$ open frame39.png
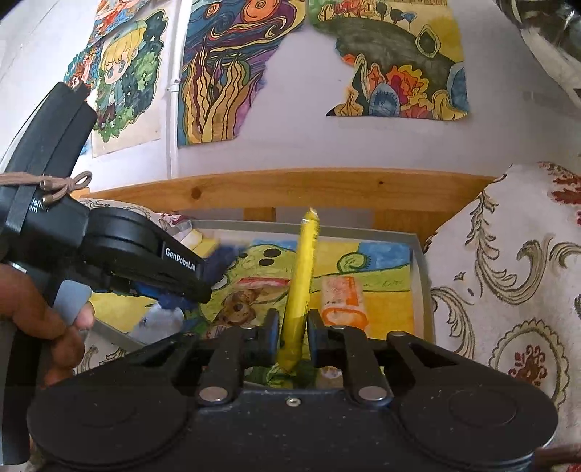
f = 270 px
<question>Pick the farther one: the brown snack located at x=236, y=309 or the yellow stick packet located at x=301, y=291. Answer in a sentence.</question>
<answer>For the brown snack located at x=236, y=309 versus the yellow stick packet located at x=301, y=291, the deeper object is the brown snack.</answer>
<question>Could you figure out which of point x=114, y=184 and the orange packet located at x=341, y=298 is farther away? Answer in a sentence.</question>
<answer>Seen from the camera, of point x=114, y=184 and the orange packet located at x=341, y=298 the further one is point x=114, y=184.</answer>
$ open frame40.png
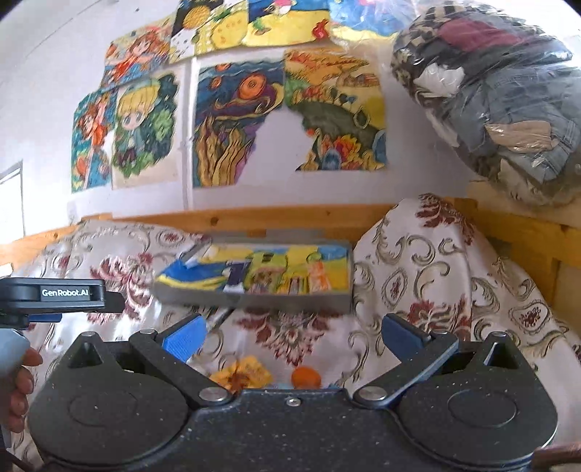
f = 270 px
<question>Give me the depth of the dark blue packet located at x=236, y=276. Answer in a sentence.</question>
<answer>The photo places the dark blue packet located at x=236, y=276 at a depth of 51.7 centimeters.</answer>
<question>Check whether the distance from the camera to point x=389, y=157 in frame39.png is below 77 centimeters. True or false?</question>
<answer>true</answer>
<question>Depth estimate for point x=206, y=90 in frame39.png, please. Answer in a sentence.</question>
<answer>Point x=206, y=90 in frame39.png has a depth from the camera of 43.1 centimeters.</answer>
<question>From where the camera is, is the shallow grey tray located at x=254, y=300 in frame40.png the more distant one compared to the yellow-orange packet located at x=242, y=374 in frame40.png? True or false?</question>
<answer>true</answer>
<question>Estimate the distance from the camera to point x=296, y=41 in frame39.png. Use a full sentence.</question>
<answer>The camera's distance to point x=296, y=41 in frame39.png comes out to 36.8 centimeters.</answer>
